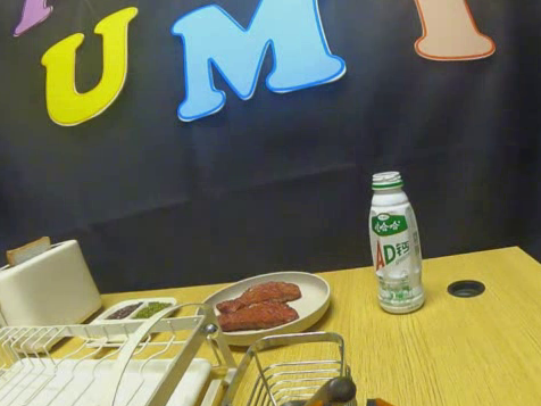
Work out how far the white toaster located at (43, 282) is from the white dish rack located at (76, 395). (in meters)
Approximately 0.273 meters.
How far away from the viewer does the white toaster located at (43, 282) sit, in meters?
Approximately 0.544 meters.
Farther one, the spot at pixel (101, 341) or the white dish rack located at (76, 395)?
The spot at pixel (101, 341).
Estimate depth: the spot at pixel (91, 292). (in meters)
Approximately 0.666 meters.
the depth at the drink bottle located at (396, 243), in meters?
Approximately 0.408 meters.
